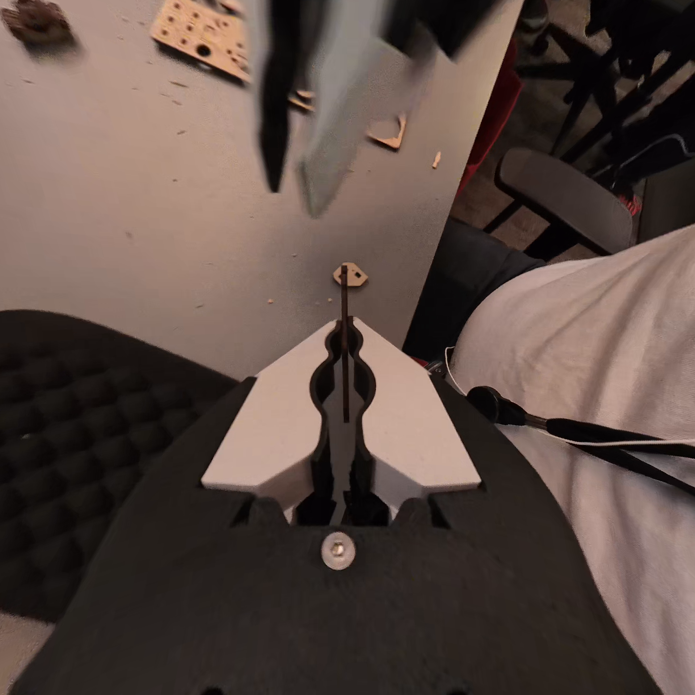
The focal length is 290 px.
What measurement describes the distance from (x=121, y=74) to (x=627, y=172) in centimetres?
137.7

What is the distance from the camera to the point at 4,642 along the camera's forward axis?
13.5cm

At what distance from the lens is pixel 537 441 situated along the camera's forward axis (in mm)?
208

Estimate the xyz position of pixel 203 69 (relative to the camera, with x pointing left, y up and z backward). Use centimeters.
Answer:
(10.0, 19.3, -20.2)

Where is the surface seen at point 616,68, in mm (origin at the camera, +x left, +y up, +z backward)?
(-1017, 1054, -1100)

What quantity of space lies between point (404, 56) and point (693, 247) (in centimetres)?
22.1

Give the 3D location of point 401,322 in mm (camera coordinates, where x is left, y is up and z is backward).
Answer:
(-39, 18, -210)

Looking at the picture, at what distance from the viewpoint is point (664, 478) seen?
0.144 metres

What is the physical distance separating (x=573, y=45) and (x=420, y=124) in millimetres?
1602

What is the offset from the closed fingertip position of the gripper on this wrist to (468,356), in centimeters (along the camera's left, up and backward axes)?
(-11.5, -2.3, -12.3)

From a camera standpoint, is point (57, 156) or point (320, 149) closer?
point (320, 149)

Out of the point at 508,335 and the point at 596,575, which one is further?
the point at 508,335

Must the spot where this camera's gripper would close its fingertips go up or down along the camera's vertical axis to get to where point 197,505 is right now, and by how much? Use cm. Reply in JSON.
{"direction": "down", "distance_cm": 4.7}

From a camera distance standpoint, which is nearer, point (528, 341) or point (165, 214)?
point (165, 214)

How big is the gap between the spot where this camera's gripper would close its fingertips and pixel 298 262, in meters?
0.071

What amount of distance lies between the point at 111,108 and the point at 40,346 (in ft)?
0.511

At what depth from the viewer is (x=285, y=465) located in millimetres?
68

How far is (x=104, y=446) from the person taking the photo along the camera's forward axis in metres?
0.141

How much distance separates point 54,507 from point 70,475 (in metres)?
0.014

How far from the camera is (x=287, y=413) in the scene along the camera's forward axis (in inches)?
3.22

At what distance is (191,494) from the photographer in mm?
63

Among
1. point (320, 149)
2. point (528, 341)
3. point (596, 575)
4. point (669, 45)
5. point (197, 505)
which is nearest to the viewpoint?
point (197, 505)

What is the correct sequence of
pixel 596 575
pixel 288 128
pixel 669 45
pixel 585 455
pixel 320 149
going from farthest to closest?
pixel 669 45 → pixel 585 455 → pixel 596 575 → pixel 288 128 → pixel 320 149

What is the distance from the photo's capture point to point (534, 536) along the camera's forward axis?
0.055m

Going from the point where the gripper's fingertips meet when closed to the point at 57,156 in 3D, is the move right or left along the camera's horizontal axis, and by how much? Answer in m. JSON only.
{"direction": "left", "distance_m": 0.171}

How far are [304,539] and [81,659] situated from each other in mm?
32

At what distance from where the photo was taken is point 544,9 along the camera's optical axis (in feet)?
4.127
